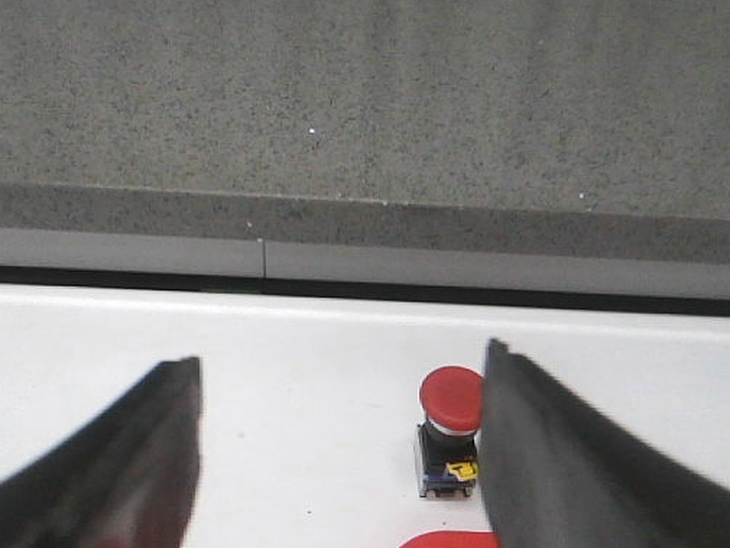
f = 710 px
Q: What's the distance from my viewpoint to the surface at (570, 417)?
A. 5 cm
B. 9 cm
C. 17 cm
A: B.
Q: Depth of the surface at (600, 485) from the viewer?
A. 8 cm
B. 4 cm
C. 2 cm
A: A.
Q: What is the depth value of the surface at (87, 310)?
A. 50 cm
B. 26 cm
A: A.
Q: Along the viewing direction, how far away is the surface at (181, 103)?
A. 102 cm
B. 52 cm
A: B.
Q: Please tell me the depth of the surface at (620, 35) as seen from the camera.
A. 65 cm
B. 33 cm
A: A.
